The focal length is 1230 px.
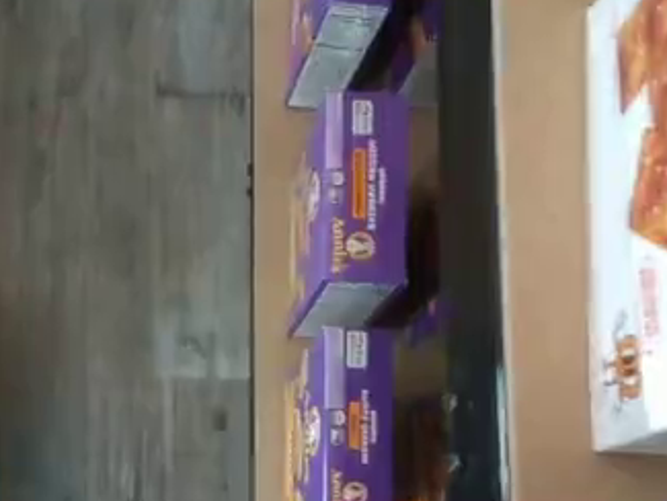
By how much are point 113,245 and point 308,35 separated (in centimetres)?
26.5

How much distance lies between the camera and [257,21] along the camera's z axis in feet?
3.637

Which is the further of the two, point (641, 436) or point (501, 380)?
point (501, 380)

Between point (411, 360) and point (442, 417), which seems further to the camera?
point (411, 360)

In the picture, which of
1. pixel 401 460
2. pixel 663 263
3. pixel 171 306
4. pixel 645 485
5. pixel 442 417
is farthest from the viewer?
pixel 171 306

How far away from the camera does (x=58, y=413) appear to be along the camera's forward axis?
3.418ft

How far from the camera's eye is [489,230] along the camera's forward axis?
396 mm

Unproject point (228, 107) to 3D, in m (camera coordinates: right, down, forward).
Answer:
(-0.097, -0.131, 1.149)

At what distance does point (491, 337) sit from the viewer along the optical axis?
15.34 inches

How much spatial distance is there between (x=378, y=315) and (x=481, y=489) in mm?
534

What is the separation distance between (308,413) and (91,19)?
48.2 centimetres

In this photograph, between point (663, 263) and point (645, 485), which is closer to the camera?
point (663, 263)

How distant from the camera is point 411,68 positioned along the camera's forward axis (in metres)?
1.016

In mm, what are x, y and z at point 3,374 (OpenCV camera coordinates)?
(-284, 106, 1042)

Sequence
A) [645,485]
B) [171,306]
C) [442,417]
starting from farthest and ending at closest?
[171,306] → [442,417] → [645,485]

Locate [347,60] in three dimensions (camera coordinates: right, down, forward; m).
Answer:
(0.011, -0.148, 0.991)

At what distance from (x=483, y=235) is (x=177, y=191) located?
0.743 m

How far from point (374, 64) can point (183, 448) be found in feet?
1.222

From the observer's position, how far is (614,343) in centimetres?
35.4

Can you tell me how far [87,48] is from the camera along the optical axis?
1140mm

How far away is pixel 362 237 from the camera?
848mm

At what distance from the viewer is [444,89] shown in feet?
1.481

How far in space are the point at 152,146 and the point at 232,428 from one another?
26.7 centimetres
